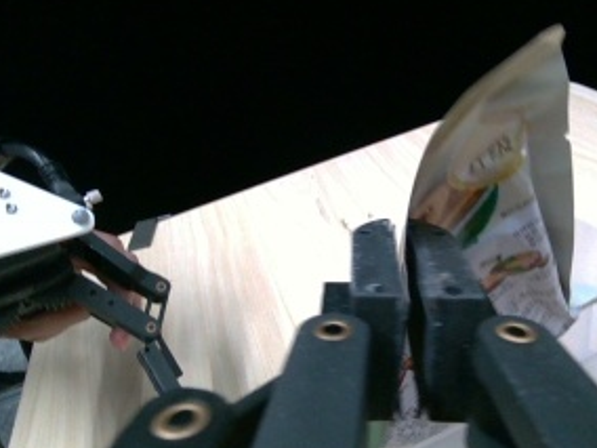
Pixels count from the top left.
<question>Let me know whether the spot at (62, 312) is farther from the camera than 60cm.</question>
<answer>no</answer>
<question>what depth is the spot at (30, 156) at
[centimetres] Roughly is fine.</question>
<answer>The z-distance from the camera to the spot at (30, 156) is 23cm.</answer>
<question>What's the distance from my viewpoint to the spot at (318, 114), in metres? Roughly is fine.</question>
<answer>The spot at (318, 114) has a depth from the camera of 1.06m.</answer>
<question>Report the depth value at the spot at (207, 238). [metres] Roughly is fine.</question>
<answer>The depth of the spot at (207, 238) is 0.44m.</answer>
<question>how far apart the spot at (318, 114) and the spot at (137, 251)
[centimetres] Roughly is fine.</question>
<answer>The distance from the spot at (318, 114) to the spot at (137, 251) is 70cm.</answer>
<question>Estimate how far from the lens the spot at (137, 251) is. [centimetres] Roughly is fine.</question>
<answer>From where the picture was taken, the spot at (137, 251) is about 45cm away.</answer>
